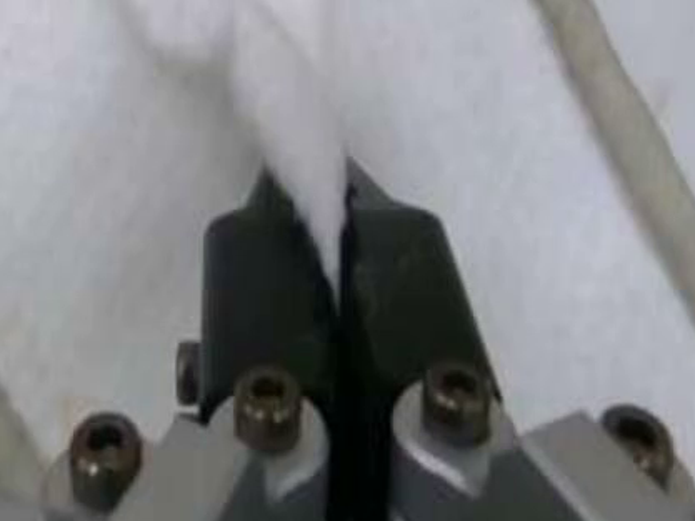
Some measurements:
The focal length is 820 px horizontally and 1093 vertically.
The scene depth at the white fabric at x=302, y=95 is 12.4 cm.
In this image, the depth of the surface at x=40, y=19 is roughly 13.3 cm.
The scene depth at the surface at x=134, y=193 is 13.4 cm.
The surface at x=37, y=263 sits 13.0 cm from the camera.
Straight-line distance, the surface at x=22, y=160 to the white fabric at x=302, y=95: 4.9 cm.
